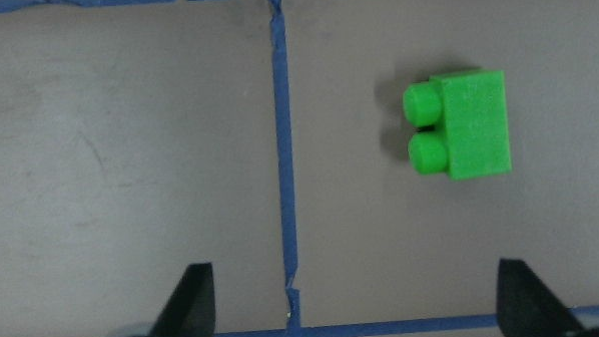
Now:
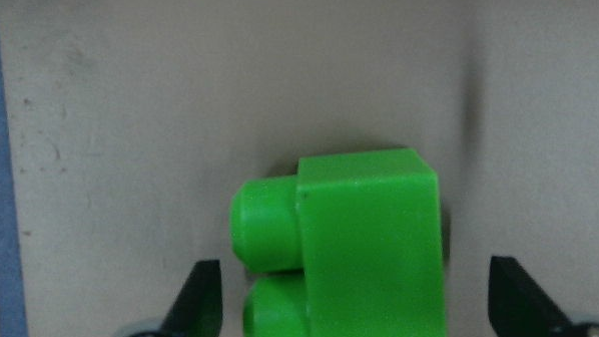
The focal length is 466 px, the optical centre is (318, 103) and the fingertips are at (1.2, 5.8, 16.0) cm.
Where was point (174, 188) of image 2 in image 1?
[367, 91]
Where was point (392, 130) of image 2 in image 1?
[473, 58]
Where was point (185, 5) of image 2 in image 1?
[374, 3]
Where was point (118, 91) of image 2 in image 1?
[342, 46]
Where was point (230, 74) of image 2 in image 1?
[395, 35]
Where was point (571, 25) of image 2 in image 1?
[558, 3]
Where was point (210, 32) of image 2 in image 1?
[385, 15]
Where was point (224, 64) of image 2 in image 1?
[392, 30]
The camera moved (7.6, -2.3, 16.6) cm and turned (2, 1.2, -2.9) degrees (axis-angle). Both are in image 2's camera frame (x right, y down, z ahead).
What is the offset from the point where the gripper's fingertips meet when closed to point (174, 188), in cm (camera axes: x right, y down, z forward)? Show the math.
In image 1: (367, 91)
Lens distortion: small
With the camera's turn undone = (367, 91) rotated by (-2, -1.2, 2.9) degrees = (357, 110)
Shift in x = 357 − 174 = 183 px
Pixels from centre = 357 − 318 = 39 px
Depth = (focal length × move right − pixels from centre × move ahead) / shift = (466 × 7.6 − 39 × 16.6) / 183 = (3541.6 − 647.4) / 183 = 2894.2 / 183 = 15.8 cm
Right of the camera = (x − centre x) × depth / focal length = (174 − 318) × 15.8 / 466 = -4.9 cm
Down from the camera = (y − centre y) × depth / focal length = (188 − 103) × 15.8 / 466 = 2.9 cm
From the fingertips = (right, down, depth) − fingertips = (-4.9, 2.9, 15.8) − (1.2, 5.8, 16.0) = (-6.1, -2.9, -0.2) cm
Between the fingers? no
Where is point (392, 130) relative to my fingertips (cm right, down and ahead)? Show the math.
In image 1: (473, 58)
Lens distortion: small
With the camera's turn undone = (473, 58) rotated by (-2, -1.2, 2.9) degrees = (464, 82)
Shift in x = 464 − 392 = 72 px
Pixels from centre = 464 − 318 = 146 px
Depth = (focal length × move right − pixels from centre × move ahead) / shift = (466 × 7.6 − 146 × 16.6) / 72 = (3541.6 − 2423.6) / 72 = 1118 / 72 = 15.5 cm
Right of the camera = (x − centre x) × depth / focal length = (392 − 318) × 15.5 / 466 = 2.5 cm
Down from the camera = (y − centre y) × depth / focal length = (130 − 103) × 15.5 / 466 = 0.9 cm
From the fingertips = (right, down, depth) − fingertips = (2.5, 0.9, 15.5) − (1.2, 5.8, 16.0) = (1.3, -4.9, -0.5) cm
Between the fingers? no
